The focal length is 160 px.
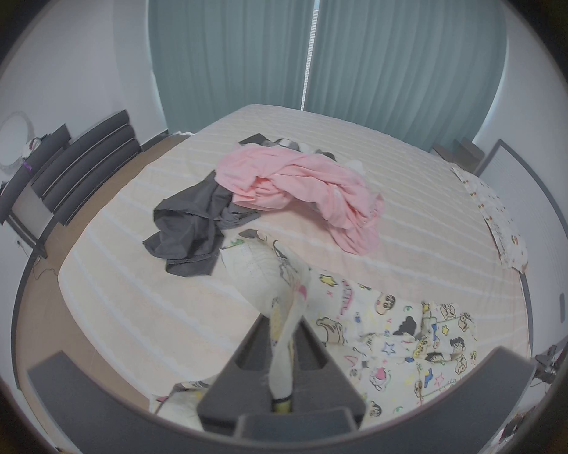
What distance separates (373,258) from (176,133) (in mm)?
2379

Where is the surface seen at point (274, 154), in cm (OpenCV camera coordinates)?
(-1.9, -15.1, 31.1)

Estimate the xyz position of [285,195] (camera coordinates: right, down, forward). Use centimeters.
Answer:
(0.3, -6.4, 32.2)

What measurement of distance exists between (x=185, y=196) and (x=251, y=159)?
154mm

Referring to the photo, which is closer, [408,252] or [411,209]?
[408,252]

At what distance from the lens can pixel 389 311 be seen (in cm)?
22.1

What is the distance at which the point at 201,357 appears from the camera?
0.596 feet

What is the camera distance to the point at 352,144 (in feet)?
2.204

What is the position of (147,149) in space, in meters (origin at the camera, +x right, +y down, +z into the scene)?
(-1.671, -0.957, 1.436)

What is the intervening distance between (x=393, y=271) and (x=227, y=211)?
371mm

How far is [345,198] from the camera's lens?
0.286m

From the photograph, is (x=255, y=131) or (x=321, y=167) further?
(x=255, y=131)

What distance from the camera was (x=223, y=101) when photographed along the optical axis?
1222mm

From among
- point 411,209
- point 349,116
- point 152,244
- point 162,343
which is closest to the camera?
point 162,343

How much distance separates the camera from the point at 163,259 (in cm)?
26.6

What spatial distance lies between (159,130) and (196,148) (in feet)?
5.886

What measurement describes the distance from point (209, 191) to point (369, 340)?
1.263 ft

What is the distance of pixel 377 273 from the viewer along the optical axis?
0.291m

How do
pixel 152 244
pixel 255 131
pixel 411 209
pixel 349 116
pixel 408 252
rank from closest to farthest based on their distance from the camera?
pixel 152 244, pixel 408 252, pixel 411 209, pixel 255 131, pixel 349 116

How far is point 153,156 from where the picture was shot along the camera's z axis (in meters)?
1.324

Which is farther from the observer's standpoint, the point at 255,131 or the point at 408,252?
the point at 255,131

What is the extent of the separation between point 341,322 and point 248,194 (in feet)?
0.909

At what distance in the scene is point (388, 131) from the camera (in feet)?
3.557
